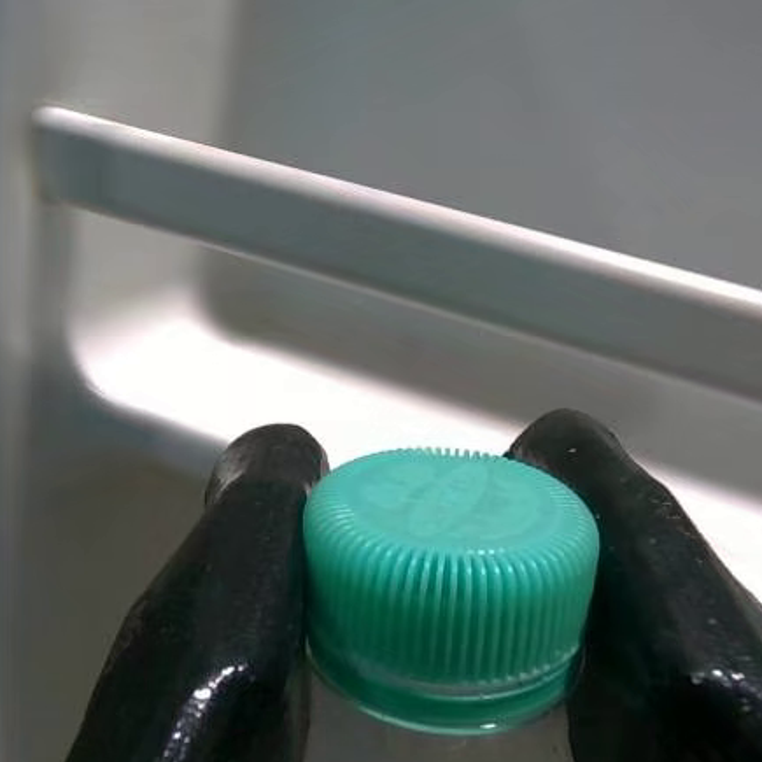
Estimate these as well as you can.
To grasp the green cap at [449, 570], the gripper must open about 3 centimetres.
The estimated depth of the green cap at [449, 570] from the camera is 6 centimetres.
